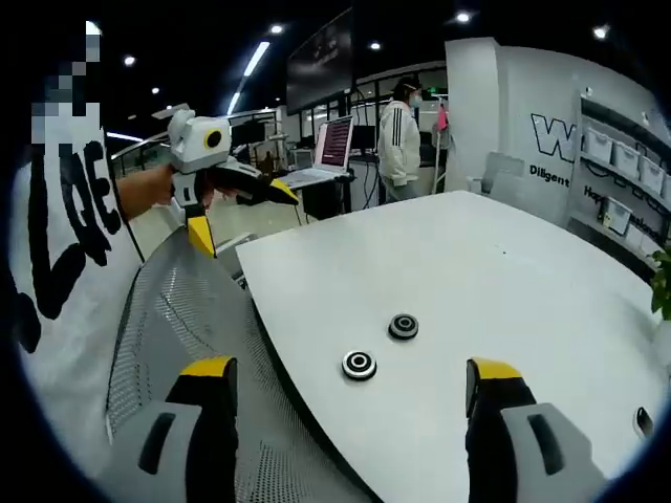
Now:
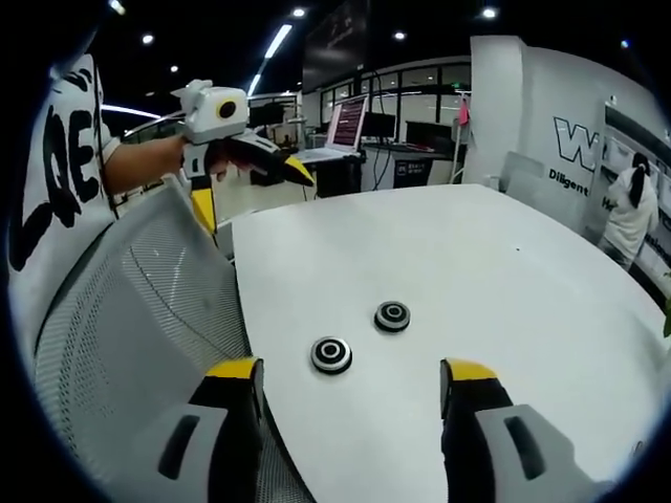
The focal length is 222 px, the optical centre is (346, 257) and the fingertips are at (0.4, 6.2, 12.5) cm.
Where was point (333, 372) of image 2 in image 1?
[362, 379]
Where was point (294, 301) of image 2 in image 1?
[315, 320]
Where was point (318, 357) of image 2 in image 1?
[349, 368]
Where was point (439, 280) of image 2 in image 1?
[439, 290]
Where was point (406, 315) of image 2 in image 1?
[415, 325]
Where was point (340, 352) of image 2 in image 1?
[367, 362]
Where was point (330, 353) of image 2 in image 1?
[359, 363]
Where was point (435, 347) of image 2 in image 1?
[449, 350]
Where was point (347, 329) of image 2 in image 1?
[367, 341]
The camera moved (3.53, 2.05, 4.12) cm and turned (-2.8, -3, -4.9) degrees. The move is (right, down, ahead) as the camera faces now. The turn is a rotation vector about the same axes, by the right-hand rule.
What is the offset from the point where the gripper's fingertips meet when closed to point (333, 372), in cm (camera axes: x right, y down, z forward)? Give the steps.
Match in image 1: (362, 379)
Lens distortion: too large to triangulate
Estimated depth ≈ 20.6 cm
Right of the camera ≈ -1.4 cm
Down from the camera ≈ 11.8 cm
Offset = (right, down, depth) − fingertips = (-1.4, 11.8, 20.6) − (0.4, 6.2, 12.5) = (-1.8, 5.6, 8.1) cm
Is that point where the fingertips would close? no
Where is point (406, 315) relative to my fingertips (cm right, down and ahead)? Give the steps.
Match in image 1: (415, 325)
Lens distortion: too large to triangulate
Estimated depth ≈ 25.8 cm
Right of the camera ≈ 7.3 cm
Down from the camera ≈ 7.1 cm
Offset = (right, down, depth) − fingertips = (7.3, 7.1, 25.8) − (0.4, 6.2, 12.5) = (6.9, 0.9, 13.3) cm
Is that point where the fingertips would close? no
